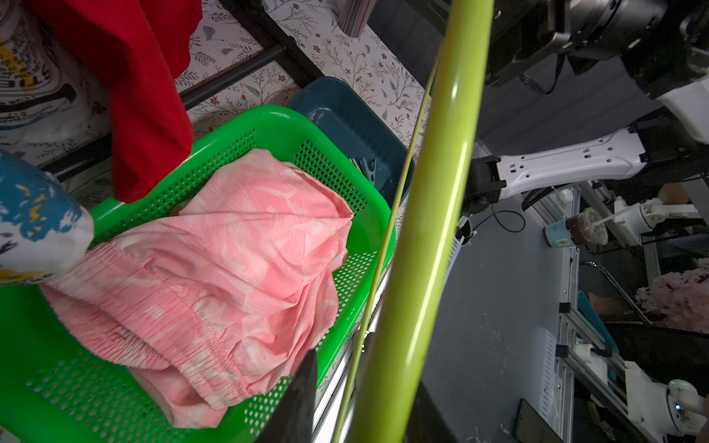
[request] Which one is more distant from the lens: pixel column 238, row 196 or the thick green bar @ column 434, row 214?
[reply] It's pixel column 238, row 196.
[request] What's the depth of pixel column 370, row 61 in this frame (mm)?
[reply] Approximately 615 millimeters.
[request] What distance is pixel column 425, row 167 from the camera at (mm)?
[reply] The camera is 62 millimeters from pixel column 425, row 167.
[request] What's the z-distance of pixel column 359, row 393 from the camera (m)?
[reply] The camera is 0.063 meters from pixel column 359, row 393.
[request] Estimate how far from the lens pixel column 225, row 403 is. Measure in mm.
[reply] 268 millimeters, roughly.
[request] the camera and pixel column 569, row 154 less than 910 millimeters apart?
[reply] Yes
